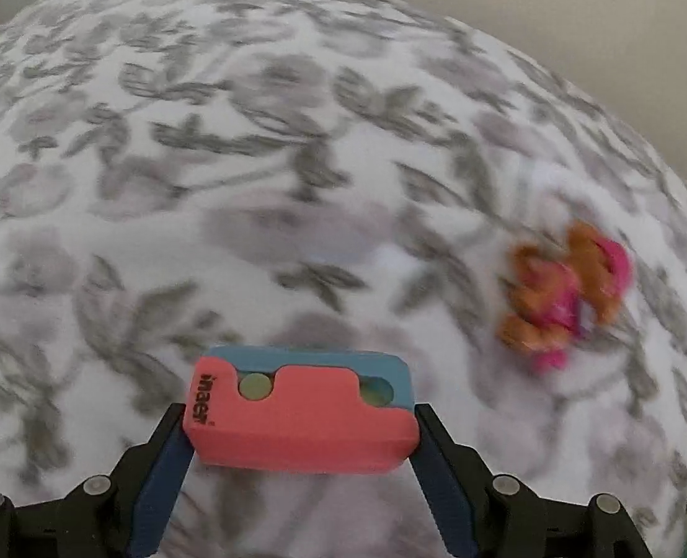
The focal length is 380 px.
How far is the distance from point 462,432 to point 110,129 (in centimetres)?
25.0

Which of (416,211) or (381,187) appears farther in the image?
(381,187)

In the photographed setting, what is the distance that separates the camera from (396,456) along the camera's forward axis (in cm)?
10.2

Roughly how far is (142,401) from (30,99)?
0.884 feet

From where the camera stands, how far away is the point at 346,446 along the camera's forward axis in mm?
100

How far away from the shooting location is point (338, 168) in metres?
0.188

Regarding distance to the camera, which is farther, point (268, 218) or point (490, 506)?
point (268, 218)

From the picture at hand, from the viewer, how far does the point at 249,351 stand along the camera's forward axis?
115 mm

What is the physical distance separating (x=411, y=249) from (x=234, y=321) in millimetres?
82

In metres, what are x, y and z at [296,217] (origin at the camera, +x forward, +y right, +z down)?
(0.155, -0.019, -0.025)

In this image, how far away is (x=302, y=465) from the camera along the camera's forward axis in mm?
102

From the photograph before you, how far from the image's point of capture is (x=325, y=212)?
0.158 meters

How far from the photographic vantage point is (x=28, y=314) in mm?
134

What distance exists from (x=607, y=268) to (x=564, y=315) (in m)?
0.033

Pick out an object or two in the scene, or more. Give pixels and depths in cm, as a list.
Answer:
- floral bedspread (237,165): 18.3 cm
- pink-and-blue block (302,413): 10.2 cm

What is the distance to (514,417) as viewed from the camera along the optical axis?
0.476 feet

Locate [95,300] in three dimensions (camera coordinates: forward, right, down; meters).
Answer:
(0.141, -0.108, 0.008)
